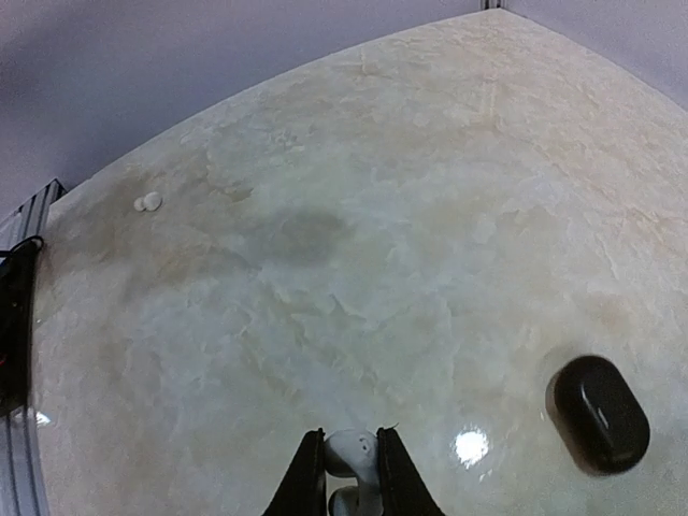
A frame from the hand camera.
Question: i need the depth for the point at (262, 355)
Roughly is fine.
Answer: approximately 0.21 meters

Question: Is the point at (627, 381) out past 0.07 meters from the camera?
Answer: yep

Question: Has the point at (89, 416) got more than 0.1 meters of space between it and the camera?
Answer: yep

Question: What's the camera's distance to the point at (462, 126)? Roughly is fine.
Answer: approximately 0.29 meters

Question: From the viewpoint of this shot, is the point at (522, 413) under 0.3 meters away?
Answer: yep

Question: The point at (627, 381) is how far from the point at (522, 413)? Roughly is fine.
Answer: approximately 0.07 meters

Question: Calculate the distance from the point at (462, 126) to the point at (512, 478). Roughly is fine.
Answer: approximately 0.27 meters

